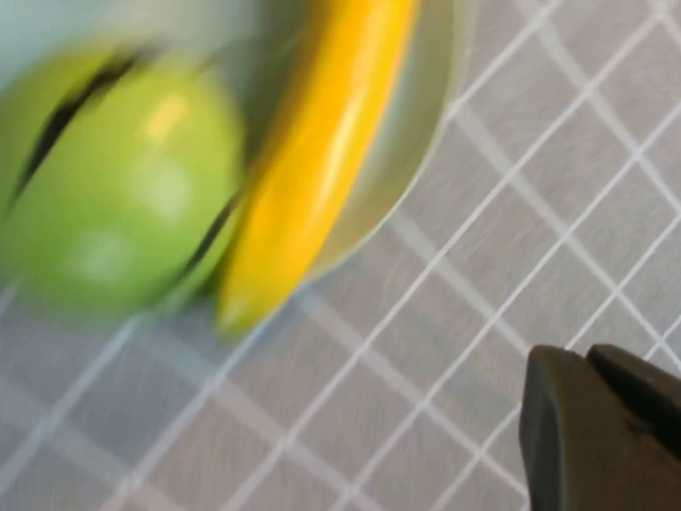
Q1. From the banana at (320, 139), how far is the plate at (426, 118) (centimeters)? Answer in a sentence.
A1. The actual distance between the banana at (320, 139) and the plate at (426, 118) is close to 6.5 cm.

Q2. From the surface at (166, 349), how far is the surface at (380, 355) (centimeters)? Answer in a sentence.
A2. The actual distance between the surface at (166, 349) and the surface at (380, 355) is close to 9.3 cm.

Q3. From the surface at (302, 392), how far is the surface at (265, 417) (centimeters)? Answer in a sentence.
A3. The actual distance between the surface at (302, 392) and the surface at (265, 417) is close to 1.9 cm.

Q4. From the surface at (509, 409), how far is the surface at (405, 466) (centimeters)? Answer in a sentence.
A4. The actual distance between the surface at (509, 409) and the surface at (405, 466) is close to 5.9 cm.

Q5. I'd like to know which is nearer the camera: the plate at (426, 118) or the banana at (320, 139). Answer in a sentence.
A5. Weighing the plate at (426, 118) against the banana at (320, 139) for camera distance, the nearer is the banana.

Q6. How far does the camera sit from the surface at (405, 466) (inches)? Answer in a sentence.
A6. The camera is separated from the surface at (405, 466) by 12.0 in.

